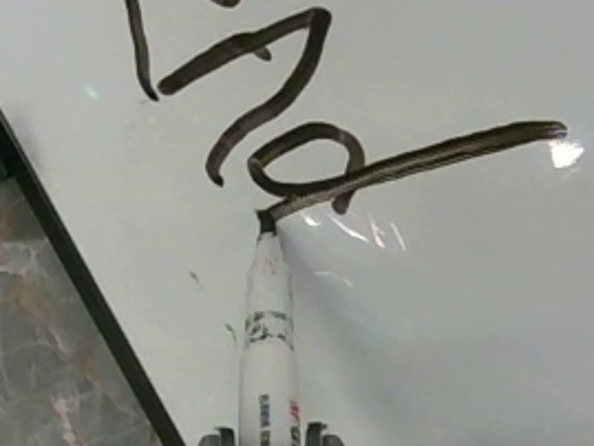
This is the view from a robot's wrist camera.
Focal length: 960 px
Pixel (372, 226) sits 177 millimetres from the camera.
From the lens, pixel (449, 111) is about 165 millimetres away.
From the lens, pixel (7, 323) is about 232 millimetres away.
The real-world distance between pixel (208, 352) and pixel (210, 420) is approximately 16 millimetres.
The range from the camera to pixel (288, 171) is 182 millimetres.
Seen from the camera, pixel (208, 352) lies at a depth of 201 millimetres.
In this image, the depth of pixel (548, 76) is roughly 157 millimetres.
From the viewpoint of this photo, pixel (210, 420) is 205 millimetres away.
